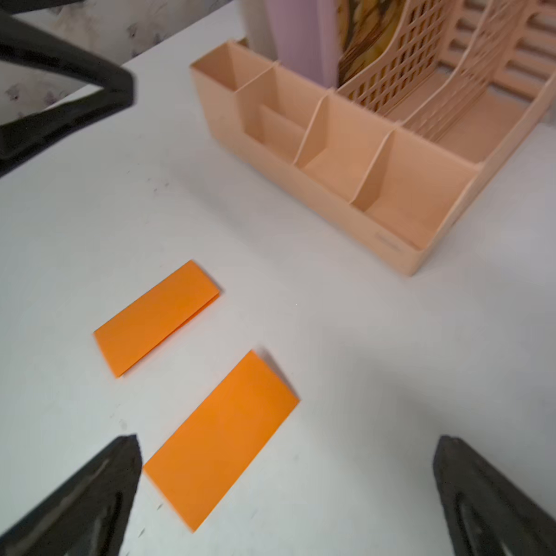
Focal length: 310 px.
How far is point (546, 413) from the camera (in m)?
0.254
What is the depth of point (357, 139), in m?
0.330
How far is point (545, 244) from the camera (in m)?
0.327
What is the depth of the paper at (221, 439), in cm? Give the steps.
Real size ≈ 6.1 cm
Opposite edges: (192, 412), (248, 464)
Apparent size = sqrt((248 - 192)^2 + (464 - 412)^2) = 76 px
Distance from the camera = focal length * real size / apparent size = 310 * 6.1 / 76 = 24.9 cm
